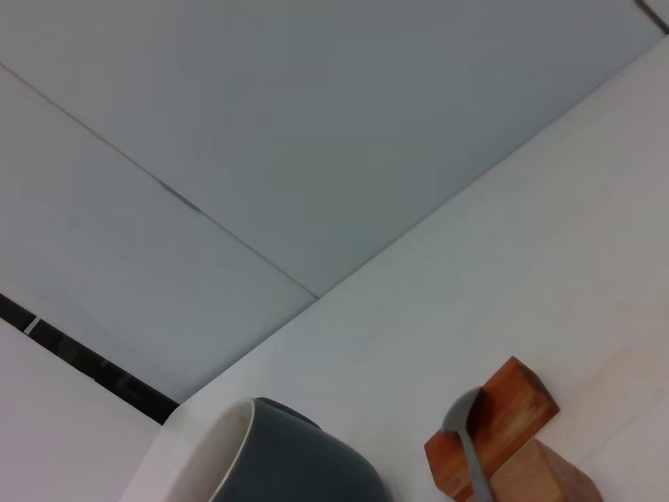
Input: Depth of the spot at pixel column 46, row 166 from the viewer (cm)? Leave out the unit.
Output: 66.8
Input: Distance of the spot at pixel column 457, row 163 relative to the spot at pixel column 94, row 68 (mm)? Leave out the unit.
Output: 324
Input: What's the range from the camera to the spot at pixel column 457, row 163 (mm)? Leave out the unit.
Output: 510
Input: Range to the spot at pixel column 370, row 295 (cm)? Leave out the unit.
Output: 54.7
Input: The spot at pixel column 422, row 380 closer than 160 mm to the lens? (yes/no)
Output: no
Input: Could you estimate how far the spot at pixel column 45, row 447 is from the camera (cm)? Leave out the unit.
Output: 83.4
